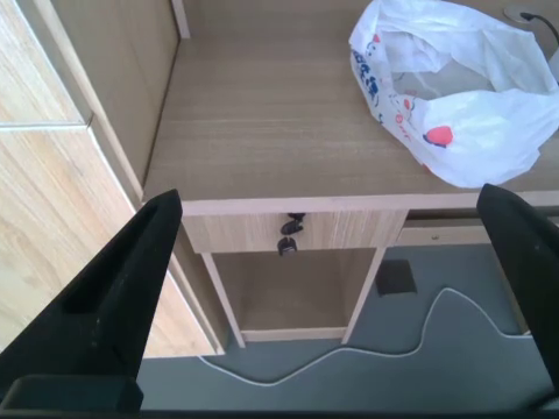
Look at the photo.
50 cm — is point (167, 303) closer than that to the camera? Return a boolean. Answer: false
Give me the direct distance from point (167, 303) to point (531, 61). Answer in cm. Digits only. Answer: 65.5
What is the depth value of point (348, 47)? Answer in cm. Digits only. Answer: 60.6
